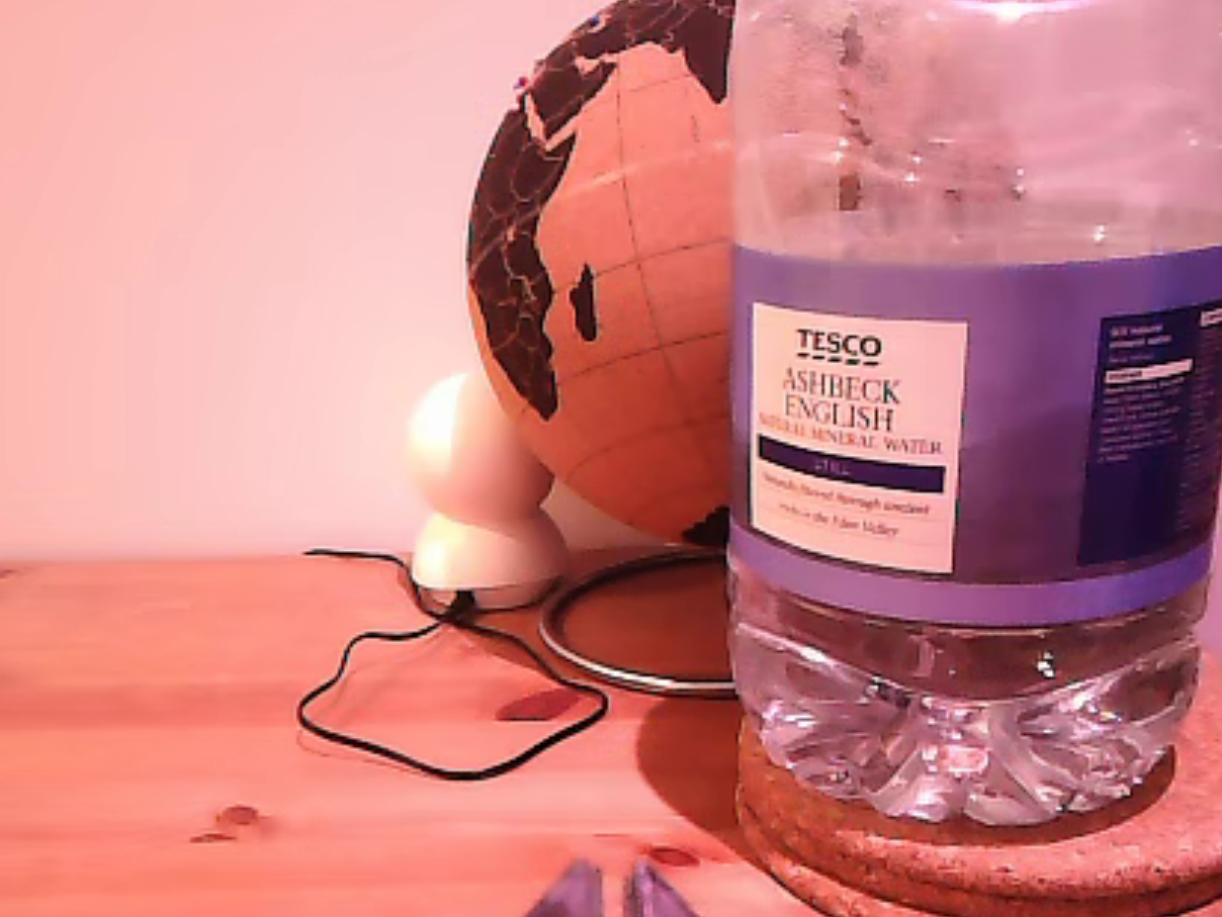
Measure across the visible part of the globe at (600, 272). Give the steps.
Physical size ~ 19.7 cm
Edge pixels: (596, 507), (605, 11)
Apparent size = sqrt((605 - 596)**2 + (507 - 11)**2) = 496 px
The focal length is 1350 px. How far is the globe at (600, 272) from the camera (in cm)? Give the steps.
Distance from the camera = focal length * physical size / apparent size = 1350 * 19.7 / 496 = 53.6 cm
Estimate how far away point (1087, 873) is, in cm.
40.8
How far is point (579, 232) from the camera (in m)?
0.526
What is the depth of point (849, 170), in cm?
36.8
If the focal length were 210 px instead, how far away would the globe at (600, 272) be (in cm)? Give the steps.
Distance from the camera = focal length * physical size / apparent size = 210 * 19.7 / 496 = 8.3 cm
